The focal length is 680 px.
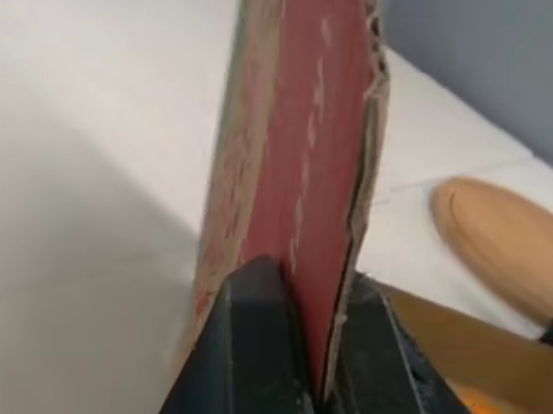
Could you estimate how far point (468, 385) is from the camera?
1.283 feet

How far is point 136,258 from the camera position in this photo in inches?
14.11

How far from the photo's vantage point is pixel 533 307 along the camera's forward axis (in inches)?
19.56

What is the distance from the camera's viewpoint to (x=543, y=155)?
88.8cm

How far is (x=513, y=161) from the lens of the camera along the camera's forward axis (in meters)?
0.825

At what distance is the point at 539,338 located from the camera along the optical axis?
1.440 feet

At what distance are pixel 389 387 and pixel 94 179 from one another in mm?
354

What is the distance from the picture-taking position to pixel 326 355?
0.216 feet

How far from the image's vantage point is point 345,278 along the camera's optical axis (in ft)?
0.213

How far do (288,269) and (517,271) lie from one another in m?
0.477

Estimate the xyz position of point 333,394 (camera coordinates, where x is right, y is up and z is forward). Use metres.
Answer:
(0.005, -0.018, 0.065)

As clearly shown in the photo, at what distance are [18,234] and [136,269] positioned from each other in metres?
0.062

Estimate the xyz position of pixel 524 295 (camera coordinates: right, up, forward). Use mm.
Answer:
(176, -64, 501)

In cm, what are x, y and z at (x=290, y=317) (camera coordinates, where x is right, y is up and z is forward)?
(0.1, -1.2, 7.4)

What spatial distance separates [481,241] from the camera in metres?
0.536
